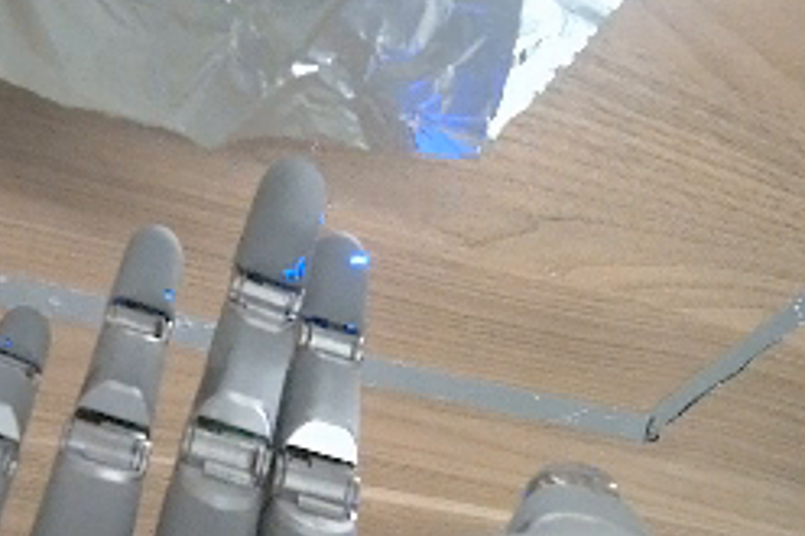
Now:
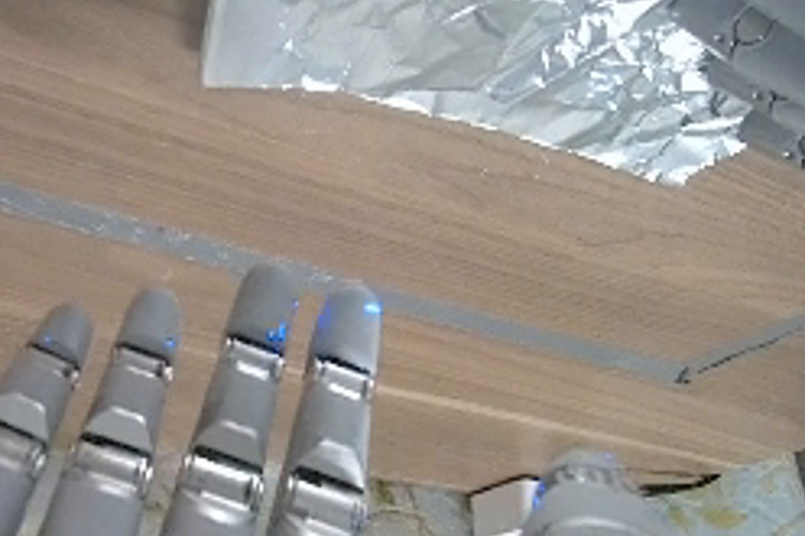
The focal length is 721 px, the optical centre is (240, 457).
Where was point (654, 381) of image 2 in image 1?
[619, 442]
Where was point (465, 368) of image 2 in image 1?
[390, 443]
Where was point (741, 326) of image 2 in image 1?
[696, 349]
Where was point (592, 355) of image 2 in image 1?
[532, 410]
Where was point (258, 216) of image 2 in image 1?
[75, 239]
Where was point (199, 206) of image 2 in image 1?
[3, 231]
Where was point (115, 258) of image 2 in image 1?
out of view
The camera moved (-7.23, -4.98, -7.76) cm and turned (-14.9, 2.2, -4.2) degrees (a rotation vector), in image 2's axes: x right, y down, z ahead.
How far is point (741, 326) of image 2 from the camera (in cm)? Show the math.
Same point in image 1: (696, 349)
Lens distortion: small, but non-square pixels can throw off triangulation
Depth ≈ 40.1 cm
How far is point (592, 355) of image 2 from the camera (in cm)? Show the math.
Same point in image 1: (532, 410)
Lens distortion: small, but non-square pixels can throw off triangulation
Depth ≈ 43.7 cm
